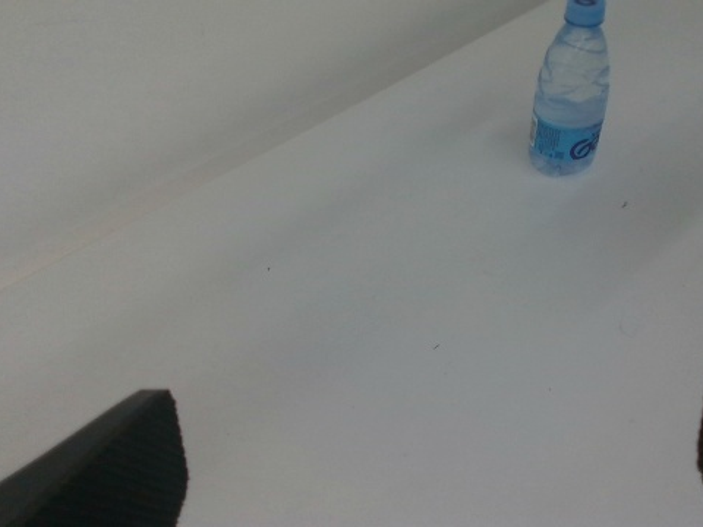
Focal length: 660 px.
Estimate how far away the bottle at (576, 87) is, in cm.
57.4
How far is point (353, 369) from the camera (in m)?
0.507
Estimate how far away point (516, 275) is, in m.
0.562
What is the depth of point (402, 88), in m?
0.761
